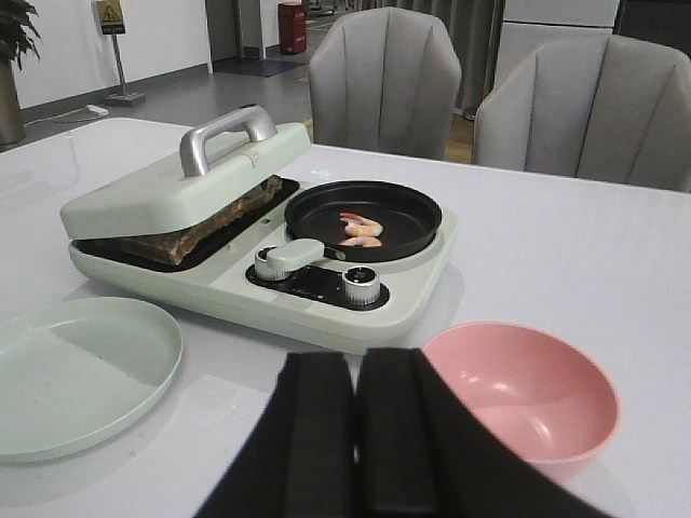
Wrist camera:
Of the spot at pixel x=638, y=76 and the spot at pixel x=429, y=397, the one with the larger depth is the spot at pixel x=638, y=76.
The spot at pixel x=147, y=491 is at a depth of 13.8 in.
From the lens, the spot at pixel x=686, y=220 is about 28.5 in away.
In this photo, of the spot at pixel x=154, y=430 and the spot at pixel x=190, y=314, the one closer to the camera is the spot at pixel x=154, y=430.
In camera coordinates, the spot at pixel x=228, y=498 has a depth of 2.8 in.
